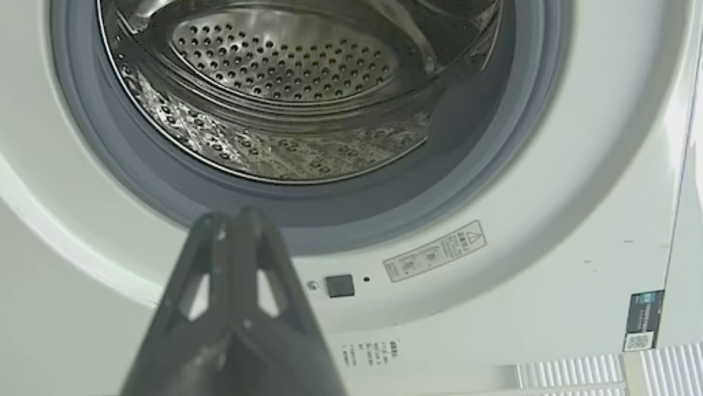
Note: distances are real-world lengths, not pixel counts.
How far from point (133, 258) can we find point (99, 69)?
0.16 meters

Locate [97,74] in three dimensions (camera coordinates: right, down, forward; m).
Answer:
(-0.182, -0.089, 0.460)

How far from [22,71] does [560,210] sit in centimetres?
40.3

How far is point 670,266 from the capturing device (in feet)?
1.79

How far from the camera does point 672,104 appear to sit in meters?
0.47

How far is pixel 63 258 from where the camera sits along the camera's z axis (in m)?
0.52

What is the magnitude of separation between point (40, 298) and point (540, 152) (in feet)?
1.37

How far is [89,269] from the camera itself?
529 millimetres

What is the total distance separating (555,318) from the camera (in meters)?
0.57

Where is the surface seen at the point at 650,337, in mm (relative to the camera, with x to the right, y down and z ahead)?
(239, 113, 585)

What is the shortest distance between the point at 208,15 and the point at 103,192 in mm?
371

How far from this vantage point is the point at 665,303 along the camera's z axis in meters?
0.57

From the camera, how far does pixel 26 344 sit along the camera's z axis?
22.84 inches

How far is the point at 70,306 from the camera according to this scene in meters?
0.55

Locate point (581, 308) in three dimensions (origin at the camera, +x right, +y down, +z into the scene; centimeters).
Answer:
(17.9, 8.7, 56.3)

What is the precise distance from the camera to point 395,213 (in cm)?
52.6

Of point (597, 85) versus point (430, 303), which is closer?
point (597, 85)

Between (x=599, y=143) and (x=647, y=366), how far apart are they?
127.6 centimetres

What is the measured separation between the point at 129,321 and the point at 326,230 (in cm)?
19.1
